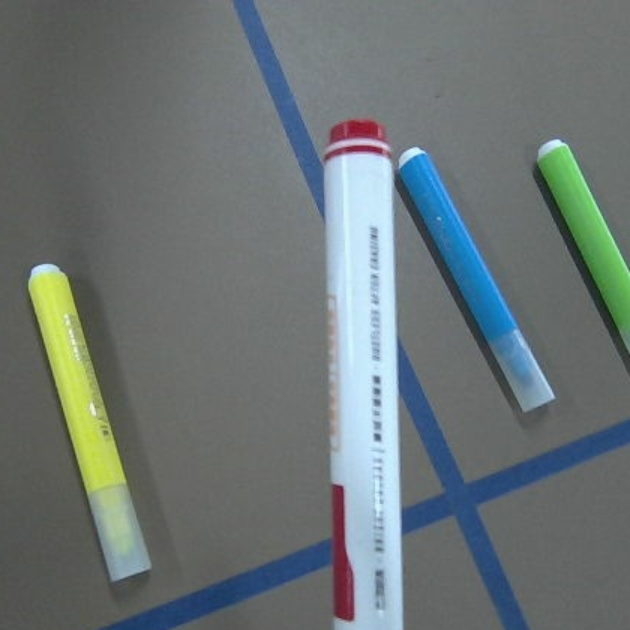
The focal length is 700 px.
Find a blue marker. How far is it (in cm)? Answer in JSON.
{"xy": [417, 171], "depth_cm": 34.3}
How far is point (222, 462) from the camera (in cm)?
30.6
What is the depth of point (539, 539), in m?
0.32
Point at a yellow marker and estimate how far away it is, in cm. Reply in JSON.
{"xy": [90, 434], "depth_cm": 29.5}
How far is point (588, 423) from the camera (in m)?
0.33
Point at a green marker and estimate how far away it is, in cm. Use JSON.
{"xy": [627, 308], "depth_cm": 33.9}
